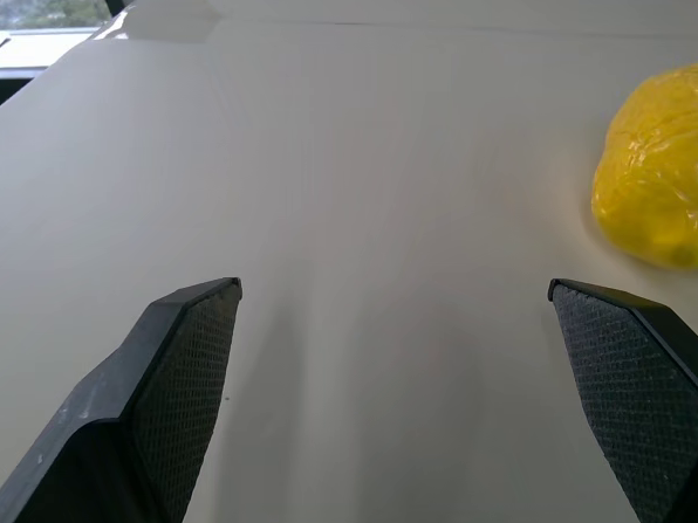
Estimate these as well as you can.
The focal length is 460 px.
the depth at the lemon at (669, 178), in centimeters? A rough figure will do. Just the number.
13
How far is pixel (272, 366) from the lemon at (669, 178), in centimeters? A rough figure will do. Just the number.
12
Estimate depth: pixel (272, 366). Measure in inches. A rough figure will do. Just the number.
5
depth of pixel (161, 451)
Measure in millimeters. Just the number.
64
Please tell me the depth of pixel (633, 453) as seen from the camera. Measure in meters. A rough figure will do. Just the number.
0.07
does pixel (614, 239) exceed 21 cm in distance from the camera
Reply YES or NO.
NO
